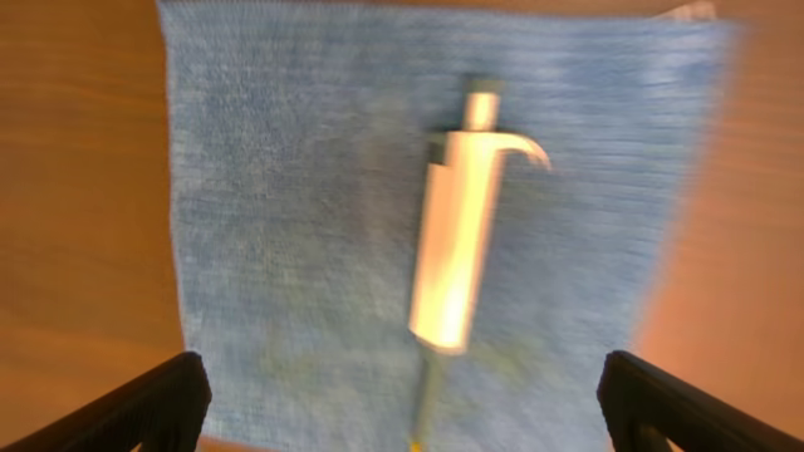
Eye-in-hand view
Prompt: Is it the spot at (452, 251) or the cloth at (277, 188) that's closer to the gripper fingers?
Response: The spot at (452, 251)

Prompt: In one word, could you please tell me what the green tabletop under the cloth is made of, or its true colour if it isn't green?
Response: Brown

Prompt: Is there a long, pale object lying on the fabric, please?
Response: Yes, there is.

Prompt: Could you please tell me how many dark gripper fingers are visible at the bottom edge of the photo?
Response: There are two dark gripper fingers visible.

